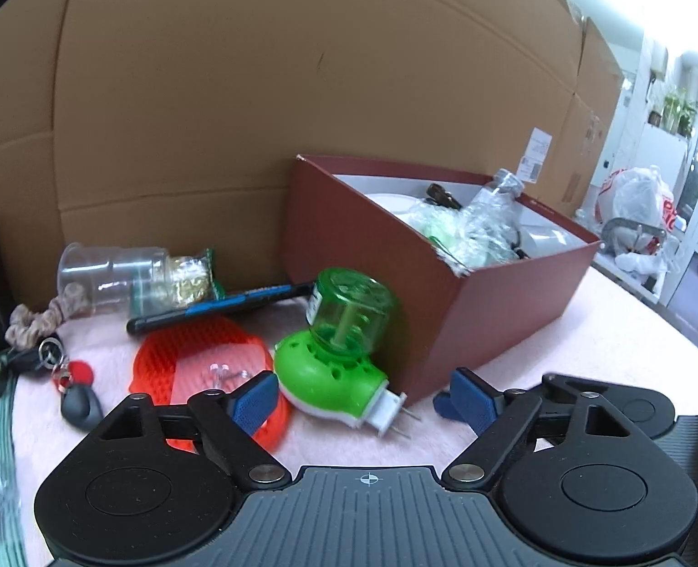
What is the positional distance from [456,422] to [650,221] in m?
0.846

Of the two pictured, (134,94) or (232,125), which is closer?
(134,94)

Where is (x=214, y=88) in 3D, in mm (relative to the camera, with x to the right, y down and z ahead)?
(-106, -152, 220)

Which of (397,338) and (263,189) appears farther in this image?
(263,189)

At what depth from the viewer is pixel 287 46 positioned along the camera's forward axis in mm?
227

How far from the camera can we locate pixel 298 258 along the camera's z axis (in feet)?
0.992

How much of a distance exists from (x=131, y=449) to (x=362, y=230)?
0.590ft

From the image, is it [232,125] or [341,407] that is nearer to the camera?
[341,407]

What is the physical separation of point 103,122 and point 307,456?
27.3 centimetres

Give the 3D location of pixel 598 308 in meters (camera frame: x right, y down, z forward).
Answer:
(0.380, 0.036, 0.421)

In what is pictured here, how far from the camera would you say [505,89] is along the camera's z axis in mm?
370

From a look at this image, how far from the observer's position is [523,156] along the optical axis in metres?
0.475

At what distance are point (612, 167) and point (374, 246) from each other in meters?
1.157

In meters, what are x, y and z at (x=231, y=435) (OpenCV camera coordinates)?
(-0.030, 0.038, 0.076)

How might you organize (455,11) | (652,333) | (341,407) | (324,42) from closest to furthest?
(341,407), (324,42), (455,11), (652,333)

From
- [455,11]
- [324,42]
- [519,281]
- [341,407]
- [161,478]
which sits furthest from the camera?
[455,11]

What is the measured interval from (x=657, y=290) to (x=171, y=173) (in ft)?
3.006

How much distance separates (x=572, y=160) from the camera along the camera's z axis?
0.590 metres

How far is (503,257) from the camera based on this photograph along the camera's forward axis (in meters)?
0.251

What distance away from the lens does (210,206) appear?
27.5 cm

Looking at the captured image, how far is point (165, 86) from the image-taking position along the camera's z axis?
0.198m

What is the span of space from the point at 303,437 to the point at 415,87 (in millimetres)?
333

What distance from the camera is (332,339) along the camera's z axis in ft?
0.599
